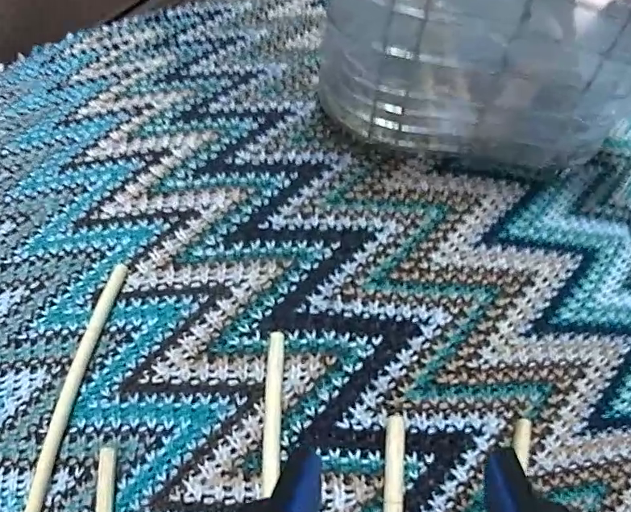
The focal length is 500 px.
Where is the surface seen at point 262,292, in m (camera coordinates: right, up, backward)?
(-0.019, -0.013, -0.176)

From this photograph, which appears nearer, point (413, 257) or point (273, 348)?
point (273, 348)

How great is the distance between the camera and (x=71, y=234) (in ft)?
0.630

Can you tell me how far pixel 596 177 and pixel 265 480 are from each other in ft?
0.685

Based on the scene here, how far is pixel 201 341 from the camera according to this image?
0.541 feet

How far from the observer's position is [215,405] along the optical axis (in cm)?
15.2

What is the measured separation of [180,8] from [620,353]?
321 mm

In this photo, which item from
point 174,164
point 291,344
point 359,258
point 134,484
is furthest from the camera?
point 174,164

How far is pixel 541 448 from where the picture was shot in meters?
0.143

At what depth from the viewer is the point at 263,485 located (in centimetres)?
13.6

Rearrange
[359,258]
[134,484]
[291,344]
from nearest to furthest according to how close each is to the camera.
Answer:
[134,484] → [291,344] → [359,258]

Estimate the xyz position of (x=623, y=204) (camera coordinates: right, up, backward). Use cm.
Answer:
(15.0, 3.0, -21.1)

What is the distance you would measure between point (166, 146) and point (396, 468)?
0.168 m

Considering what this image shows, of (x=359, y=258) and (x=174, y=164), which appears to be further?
(x=174, y=164)

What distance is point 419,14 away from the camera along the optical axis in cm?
15.9

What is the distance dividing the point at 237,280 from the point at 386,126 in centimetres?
9.0

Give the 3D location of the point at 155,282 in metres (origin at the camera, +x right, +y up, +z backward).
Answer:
(-0.060, -0.008, -0.178)

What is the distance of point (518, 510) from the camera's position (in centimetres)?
8.0

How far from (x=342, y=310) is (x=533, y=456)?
3.26 inches

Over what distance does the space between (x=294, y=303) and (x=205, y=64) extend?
15.7cm

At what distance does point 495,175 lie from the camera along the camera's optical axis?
8.43 inches

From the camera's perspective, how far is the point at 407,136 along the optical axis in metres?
0.207
